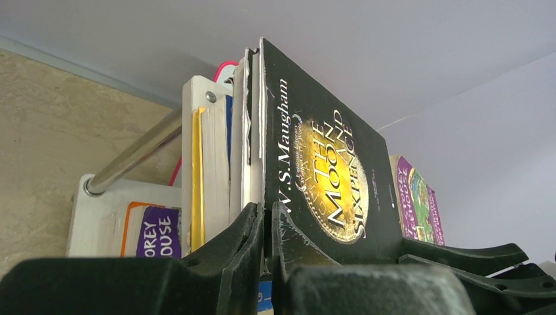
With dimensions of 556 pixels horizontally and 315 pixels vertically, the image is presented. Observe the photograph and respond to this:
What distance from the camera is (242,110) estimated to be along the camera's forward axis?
0.173 metres

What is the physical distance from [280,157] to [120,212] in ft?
0.984

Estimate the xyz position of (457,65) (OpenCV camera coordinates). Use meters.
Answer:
(0.453, -0.245, 0.721)

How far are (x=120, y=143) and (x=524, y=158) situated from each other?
0.973 metres

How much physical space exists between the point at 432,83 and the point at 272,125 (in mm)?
780

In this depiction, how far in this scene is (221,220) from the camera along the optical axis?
0.177 metres

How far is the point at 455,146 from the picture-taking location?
849 mm

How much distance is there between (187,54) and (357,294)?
23.38 inches

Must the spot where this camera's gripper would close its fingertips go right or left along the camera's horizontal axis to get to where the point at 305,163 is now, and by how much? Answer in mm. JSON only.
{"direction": "right", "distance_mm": 23}

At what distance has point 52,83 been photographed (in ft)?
1.569

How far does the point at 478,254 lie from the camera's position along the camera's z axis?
28.8 cm

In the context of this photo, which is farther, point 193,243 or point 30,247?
point 30,247

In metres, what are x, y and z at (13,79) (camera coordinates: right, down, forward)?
(-0.423, -0.127, 0.439)

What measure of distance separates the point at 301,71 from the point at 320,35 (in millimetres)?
395

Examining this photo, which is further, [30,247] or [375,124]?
[375,124]

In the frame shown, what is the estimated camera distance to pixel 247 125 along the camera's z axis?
16.5cm

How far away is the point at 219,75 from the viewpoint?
0.480 m

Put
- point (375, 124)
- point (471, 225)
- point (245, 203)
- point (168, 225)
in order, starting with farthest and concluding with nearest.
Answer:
point (375, 124) > point (471, 225) > point (168, 225) > point (245, 203)

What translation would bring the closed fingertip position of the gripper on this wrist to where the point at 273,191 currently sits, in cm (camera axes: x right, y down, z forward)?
(0.3, -0.8, 0.5)

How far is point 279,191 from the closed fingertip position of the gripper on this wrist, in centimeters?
1.3

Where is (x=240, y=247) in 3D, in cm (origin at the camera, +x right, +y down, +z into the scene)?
(-1.3, 2.7, 8.6)

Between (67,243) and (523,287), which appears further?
(67,243)

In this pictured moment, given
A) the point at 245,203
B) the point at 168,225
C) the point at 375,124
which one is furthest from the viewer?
the point at 375,124

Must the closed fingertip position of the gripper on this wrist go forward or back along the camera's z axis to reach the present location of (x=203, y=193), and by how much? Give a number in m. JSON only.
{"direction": "forward", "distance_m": 0.047}

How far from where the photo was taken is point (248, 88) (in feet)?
0.560

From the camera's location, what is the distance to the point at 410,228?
0.353 metres

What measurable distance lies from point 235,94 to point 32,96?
465 millimetres
